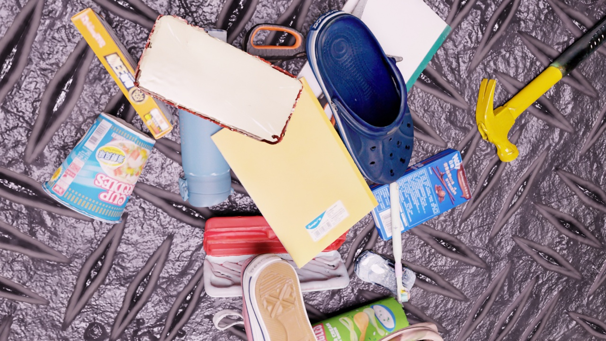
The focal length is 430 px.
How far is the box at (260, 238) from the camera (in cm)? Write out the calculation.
Edge pixels: (202, 244), (345, 238)
Actual size ≈ 19.6 cm
Size in pixels = sqrt((345 - 202)^2 + (244 - 238)^2) = 143 px
Depth = focal length * actual size / size in pixels = 430 * 19.6 / 143 = 58.9 cm
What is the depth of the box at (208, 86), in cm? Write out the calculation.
Edge pixels: (144, 47), (291, 115)
Actual size ≈ 17.6 cm
Size in pixels = sqrt((291 - 144)^2 + (115 - 47)^2) = 162 px
Depth = focal length * actual size / size in pixels = 430 * 17.6 / 162 = 46.7 cm
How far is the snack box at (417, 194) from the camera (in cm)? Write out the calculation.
Edge pixels: (372, 216), (464, 170)
Actual size ≈ 15.6 cm
Size in pixels = sqrt((464 - 372)^2 + (216 - 170)^2) = 103 px
Depth = focal length * actual size / size in pixels = 430 * 15.6 / 103 = 65.1 cm
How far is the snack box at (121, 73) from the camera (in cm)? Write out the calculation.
Edge pixels: (81, 10), (167, 133)
Actual size ≈ 17.7 cm
Size in pixels = sqrt((167 - 81)^2 + (133 - 10)^2) = 150 px
Depth = focal length * actual size / size in pixels = 430 * 17.7 / 150 = 50.7 cm
